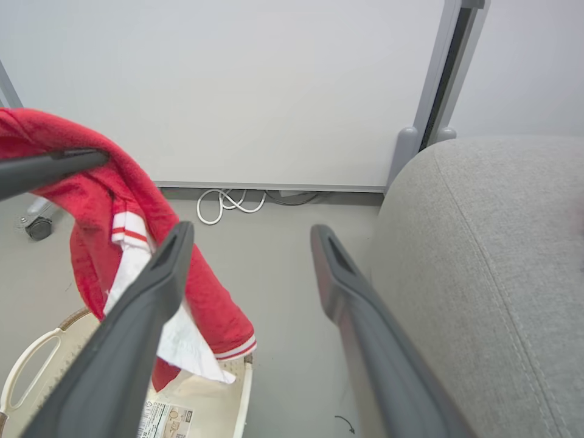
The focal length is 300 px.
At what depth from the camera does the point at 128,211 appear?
6.47 inches

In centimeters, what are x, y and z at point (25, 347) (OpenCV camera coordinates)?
(-52.1, 25.4, 50.8)

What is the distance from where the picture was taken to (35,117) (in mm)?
115

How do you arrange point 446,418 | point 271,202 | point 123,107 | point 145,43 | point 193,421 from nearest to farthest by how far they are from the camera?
point 446,418 < point 193,421 < point 145,43 < point 123,107 < point 271,202

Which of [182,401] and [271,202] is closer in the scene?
[182,401]

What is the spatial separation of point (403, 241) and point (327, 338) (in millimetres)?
270

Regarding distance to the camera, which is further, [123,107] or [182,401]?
[123,107]

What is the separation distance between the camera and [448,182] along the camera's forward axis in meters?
0.360

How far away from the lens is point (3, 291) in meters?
0.597

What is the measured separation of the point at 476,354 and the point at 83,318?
48.0cm

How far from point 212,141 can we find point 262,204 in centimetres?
23.0

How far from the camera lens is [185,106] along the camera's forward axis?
26.20 inches

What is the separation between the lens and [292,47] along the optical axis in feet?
1.920

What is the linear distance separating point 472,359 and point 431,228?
14.2 cm

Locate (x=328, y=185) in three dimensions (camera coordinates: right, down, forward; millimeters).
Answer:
(93, -89, 800)

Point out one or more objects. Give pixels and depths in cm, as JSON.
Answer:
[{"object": "wall", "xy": [208, 92], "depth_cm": 64.4}]

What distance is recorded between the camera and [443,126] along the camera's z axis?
2.252 feet

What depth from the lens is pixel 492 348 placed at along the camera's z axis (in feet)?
0.733
